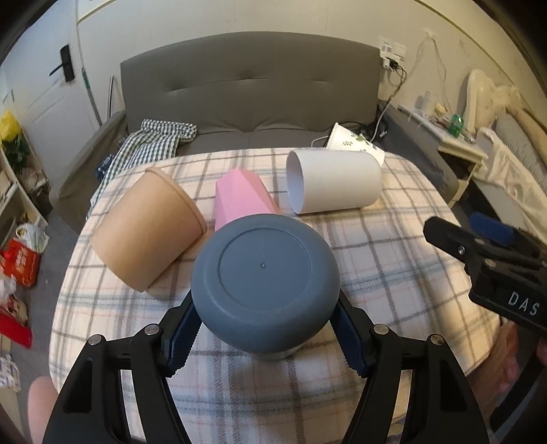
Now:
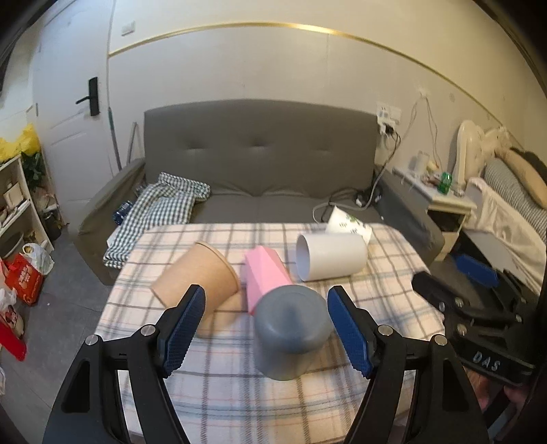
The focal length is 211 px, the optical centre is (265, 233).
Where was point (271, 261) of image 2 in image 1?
[249, 187]
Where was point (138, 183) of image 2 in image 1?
[121, 135]
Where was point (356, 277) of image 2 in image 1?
[367, 211]
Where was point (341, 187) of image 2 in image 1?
[343, 120]
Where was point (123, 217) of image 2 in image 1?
[104, 172]
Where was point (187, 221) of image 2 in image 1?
hidden
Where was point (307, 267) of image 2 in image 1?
[300, 195]
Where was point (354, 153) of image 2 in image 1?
[355, 85]
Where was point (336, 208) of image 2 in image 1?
[338, 126]
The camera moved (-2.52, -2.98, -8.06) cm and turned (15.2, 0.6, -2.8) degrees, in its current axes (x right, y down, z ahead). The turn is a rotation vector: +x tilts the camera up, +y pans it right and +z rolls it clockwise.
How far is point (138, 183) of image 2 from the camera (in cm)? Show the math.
Same point in image 1: (121, 135)
Lens distortion: too large to triangulate
Depth ≈ 91.0 cm
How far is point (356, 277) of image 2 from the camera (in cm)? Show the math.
Same point in image 1: (367, 211)
Lens distortion: too large to triangulate
Depth ≈ 32.8 cm
